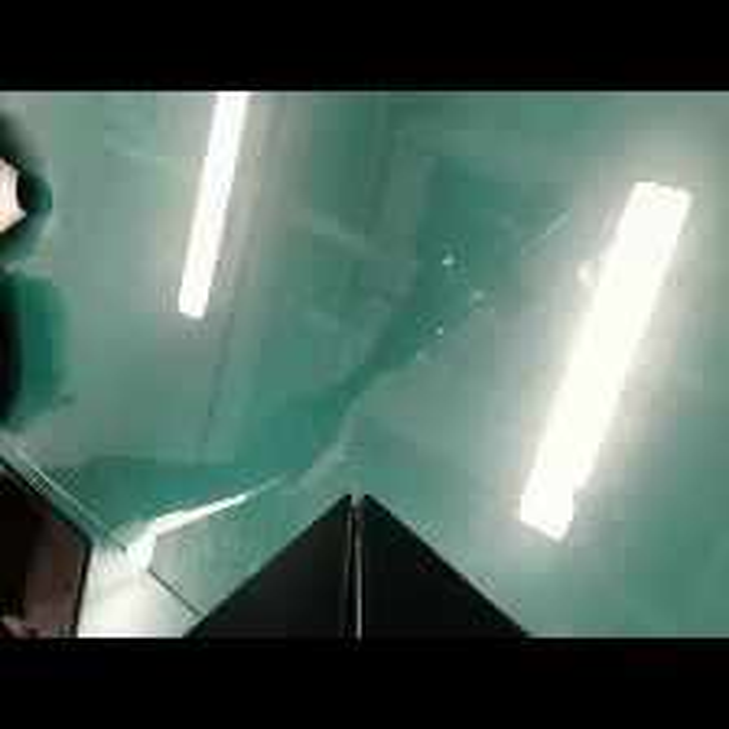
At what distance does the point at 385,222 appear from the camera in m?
0.41

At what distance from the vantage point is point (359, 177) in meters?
0.42

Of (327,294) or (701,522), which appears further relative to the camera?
(327,294)

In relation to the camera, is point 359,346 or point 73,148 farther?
point 73,148

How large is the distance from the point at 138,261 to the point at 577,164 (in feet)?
1.11

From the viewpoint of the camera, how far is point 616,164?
32.5 centimetres

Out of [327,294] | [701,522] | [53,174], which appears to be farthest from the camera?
[53,174]

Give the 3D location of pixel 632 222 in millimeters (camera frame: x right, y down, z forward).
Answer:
(137, -79, 323)

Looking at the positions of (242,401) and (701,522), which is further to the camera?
(242,401)

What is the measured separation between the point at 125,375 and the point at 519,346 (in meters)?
0.34

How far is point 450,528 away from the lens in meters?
0.41

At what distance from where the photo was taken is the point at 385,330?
1.370ft

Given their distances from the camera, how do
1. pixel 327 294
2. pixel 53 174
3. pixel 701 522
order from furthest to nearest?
pixel 53 174, pixel 327 294, pixel 701 522

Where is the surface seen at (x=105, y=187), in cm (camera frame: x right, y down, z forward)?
(-16.3, -16.9, 57.9)

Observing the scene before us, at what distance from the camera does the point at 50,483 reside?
0.69 metres

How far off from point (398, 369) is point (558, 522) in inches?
4.62

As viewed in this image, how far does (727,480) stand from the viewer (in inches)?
12.35

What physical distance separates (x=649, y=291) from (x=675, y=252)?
0.02 m

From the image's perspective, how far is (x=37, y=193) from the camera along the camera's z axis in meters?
0.65

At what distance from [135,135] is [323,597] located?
505 mm

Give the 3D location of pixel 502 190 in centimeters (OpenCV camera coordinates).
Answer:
(9.0, -10.4, 36.1)

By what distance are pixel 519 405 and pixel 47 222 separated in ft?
1.50

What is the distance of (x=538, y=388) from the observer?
0.36 meters
